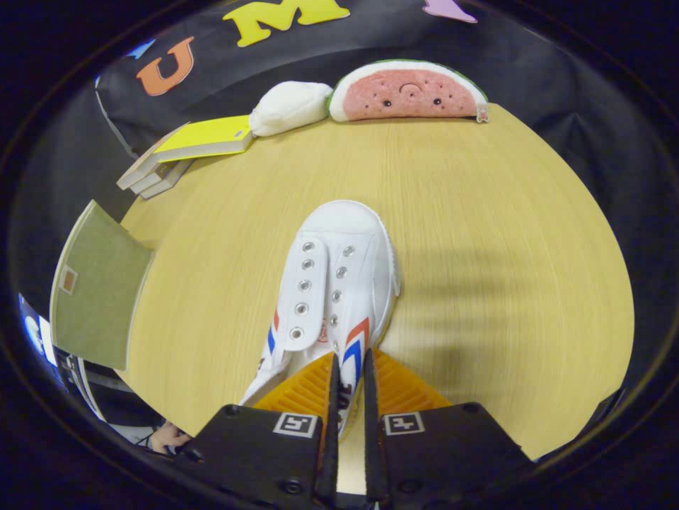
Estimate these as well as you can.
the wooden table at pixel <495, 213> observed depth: 19.2cm
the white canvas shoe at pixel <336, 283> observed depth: 14.9cm
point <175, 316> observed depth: 23.3cm
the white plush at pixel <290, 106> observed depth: 34.9cm
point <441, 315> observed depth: 15.6cm
